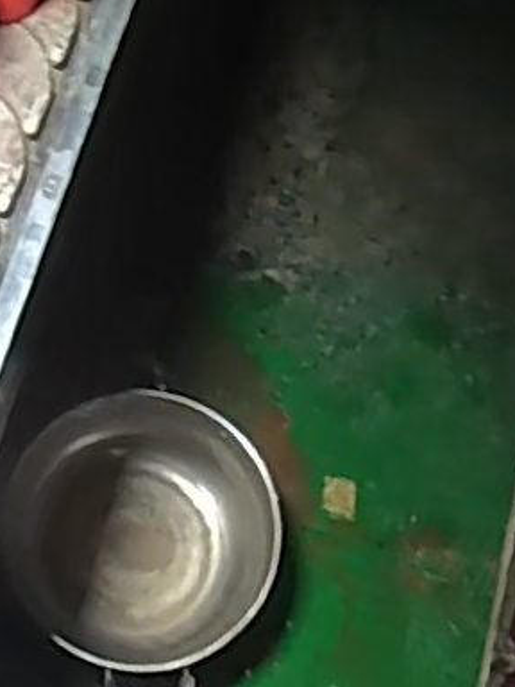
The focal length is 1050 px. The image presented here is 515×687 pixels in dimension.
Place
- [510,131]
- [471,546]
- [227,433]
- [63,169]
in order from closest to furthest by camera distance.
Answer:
[63,169] < [227,433] < [471,546] < [510,131]

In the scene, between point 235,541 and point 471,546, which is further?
point 471,546

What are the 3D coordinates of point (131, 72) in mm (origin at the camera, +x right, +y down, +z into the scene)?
(-188, -401, 1544)

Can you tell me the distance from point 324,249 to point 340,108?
0.907 feet

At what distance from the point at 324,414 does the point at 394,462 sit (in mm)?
122

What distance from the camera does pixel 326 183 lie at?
176.9 centimetres

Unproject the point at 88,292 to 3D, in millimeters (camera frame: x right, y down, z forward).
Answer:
(-271, -81, 1658)

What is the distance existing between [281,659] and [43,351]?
0.599m

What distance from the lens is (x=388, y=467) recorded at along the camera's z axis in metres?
1.530

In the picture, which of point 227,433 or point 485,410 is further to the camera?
point 485,410

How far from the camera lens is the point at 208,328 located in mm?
1623

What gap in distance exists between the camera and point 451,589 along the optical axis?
1.488 meters

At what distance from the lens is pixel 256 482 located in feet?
4.236

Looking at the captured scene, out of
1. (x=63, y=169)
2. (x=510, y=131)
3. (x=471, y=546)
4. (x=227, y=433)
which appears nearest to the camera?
(x=63, y=169)

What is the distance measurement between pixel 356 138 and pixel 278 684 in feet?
2.992

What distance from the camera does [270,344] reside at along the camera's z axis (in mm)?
1617

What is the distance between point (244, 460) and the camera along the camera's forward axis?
129.1 cm

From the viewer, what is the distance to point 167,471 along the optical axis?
1.368 metres

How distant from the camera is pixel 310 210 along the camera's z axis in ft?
5.664

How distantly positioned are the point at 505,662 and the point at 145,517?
48.0 centimetres

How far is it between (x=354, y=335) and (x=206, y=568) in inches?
17.78

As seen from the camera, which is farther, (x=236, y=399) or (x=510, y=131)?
(x=510, y=131)

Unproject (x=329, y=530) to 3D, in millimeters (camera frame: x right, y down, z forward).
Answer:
(98, 260, 1485)
